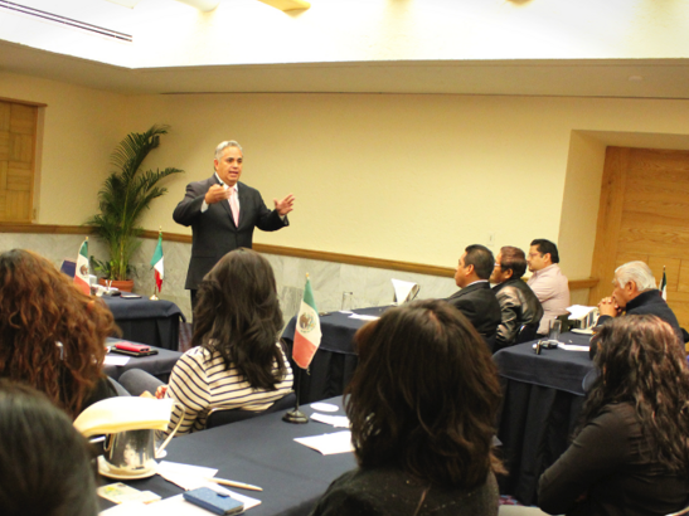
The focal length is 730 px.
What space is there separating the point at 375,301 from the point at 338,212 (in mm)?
1078

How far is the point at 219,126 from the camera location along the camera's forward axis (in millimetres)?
8613

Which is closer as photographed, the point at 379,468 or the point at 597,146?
the point at 379,468

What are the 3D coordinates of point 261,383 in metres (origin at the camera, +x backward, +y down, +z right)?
(-2.46, 0.42, -0.28)

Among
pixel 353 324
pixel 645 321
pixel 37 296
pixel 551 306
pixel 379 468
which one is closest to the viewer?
pixel 379 468

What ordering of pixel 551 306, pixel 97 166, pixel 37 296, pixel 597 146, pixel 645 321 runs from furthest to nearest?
pixel 97 166 → pixel 597 146 → pixel 551 306 → pixel 645 321 → pixel 37 296

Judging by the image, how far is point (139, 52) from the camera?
7.37 m

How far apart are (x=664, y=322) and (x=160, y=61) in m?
6.12

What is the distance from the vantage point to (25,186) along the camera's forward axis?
8444 mm

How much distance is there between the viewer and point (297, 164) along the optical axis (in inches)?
319

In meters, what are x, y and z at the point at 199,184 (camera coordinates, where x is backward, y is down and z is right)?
(-5.09, -0.52, -1.02)

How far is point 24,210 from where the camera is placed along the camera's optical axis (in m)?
8.46

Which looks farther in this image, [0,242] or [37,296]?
[0,242]

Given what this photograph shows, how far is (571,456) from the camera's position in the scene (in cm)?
214

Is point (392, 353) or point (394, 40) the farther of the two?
point (394, 40)

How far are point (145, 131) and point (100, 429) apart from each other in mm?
8085

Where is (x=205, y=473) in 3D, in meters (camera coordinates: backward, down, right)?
(-1.87, 0.56, -0.36)

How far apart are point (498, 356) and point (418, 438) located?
2.93 metres

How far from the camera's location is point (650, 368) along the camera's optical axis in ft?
7.01

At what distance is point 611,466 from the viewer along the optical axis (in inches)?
82.6

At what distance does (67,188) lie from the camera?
8739mm

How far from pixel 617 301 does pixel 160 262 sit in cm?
305

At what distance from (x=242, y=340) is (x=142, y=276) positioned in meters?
7.17
